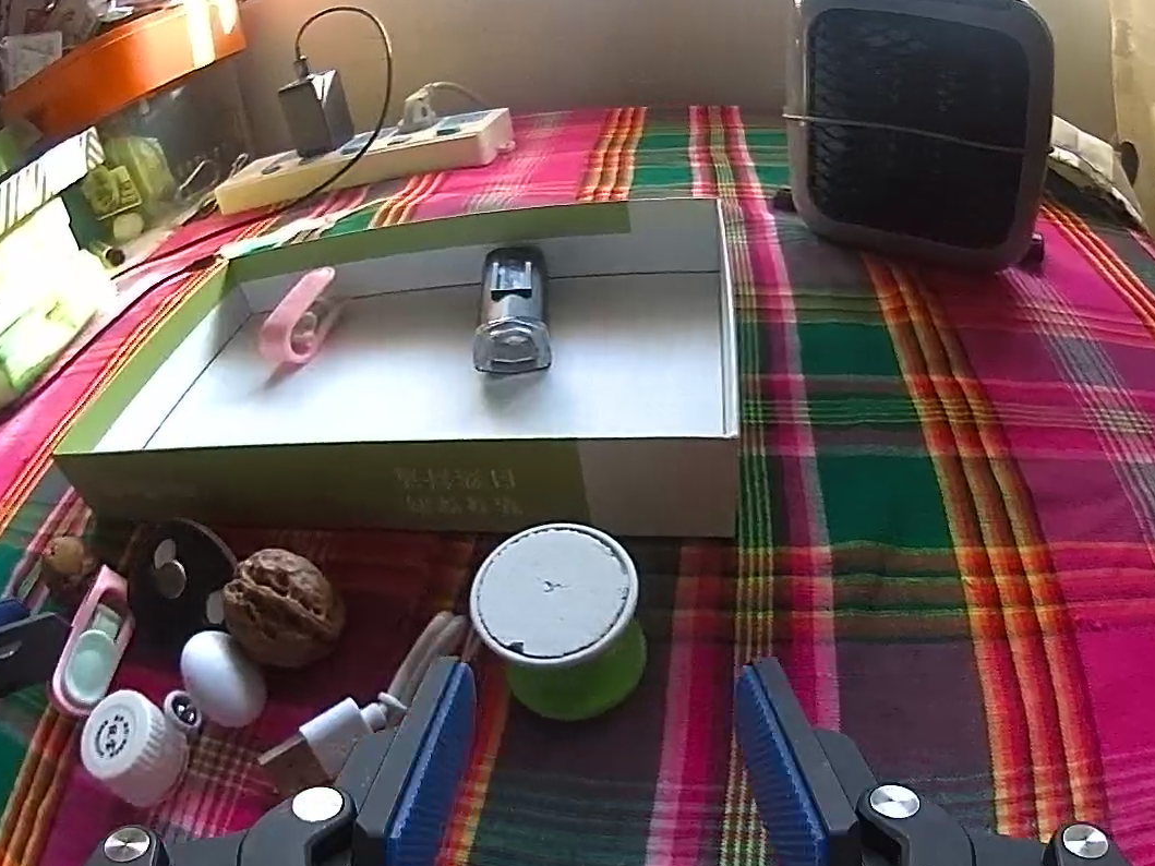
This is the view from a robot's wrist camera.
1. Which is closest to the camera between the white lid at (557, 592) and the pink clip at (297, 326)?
white lid
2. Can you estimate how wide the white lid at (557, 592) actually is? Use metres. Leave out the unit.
0.033
